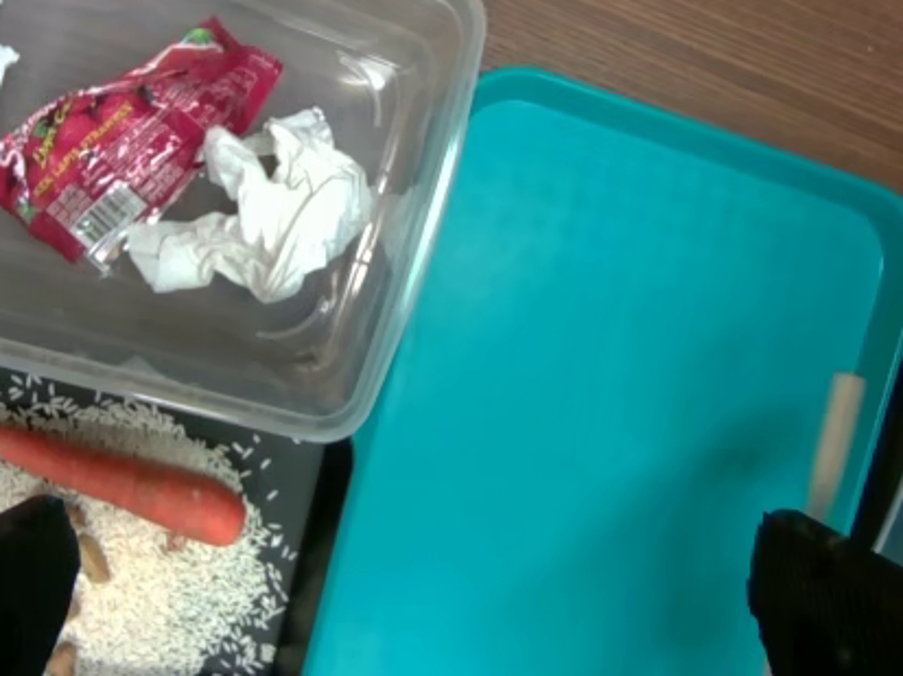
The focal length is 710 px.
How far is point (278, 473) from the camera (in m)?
0.37
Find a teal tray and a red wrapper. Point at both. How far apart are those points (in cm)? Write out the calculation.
Teal tray: pixel (678, 272), depth ≈ 40.1 cm
Red wrapper: pixel (95, 165), depth ≈ 32.2 cm
Gap across the image ≈ 29.8 cm
Depth gap = 40.1 − 32.2 = 7.9 cm
Straight-line distance = √(gap across the image² + depth gap²) = √(29.8² + 7.9²) = 30.8 cm
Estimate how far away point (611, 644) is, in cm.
40.8
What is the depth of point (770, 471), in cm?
41.9
